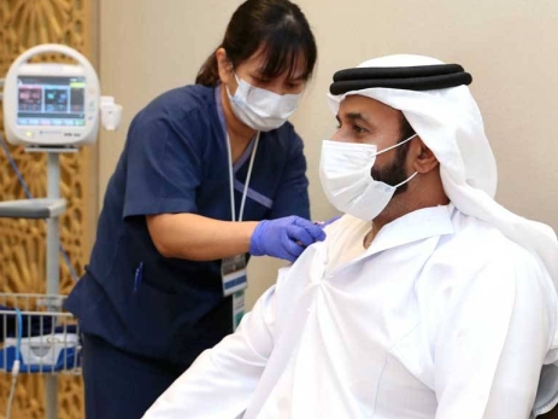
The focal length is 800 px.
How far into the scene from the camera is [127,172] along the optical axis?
1974mm

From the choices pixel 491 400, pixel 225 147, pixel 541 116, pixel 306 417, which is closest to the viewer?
pixel 491 400

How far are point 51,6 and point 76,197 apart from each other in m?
0.86

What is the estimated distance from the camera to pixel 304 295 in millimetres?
1595

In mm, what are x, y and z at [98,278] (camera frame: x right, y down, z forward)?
(-466, 177, 2079)

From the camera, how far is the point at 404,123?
1.44 meters

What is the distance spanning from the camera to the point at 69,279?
3.67 m

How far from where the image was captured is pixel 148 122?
75.0 inches

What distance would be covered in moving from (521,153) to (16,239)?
2.91 meters

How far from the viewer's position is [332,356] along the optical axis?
1.42m

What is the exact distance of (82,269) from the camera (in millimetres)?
3537

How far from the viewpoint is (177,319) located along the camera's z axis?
2.05m

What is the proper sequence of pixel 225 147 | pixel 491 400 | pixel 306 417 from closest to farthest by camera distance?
1. pixel 491 400
2. pixel 306 417
3. pixel 225 147

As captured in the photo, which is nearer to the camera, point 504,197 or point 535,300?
point 535,300

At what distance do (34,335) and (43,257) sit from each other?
165 cm

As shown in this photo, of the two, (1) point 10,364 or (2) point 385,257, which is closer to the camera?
(2) point 385,257

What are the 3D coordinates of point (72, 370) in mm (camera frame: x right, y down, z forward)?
(-576, 448, 2249)

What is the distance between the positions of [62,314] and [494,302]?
1.32 metres

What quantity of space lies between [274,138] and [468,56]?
0.55 metres

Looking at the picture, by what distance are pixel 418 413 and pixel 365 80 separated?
0.58m

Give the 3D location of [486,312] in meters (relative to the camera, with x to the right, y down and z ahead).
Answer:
(0.32, 0.16, 1.24)

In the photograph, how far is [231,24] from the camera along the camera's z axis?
1935mm

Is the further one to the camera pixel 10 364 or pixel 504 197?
pixel 10 364
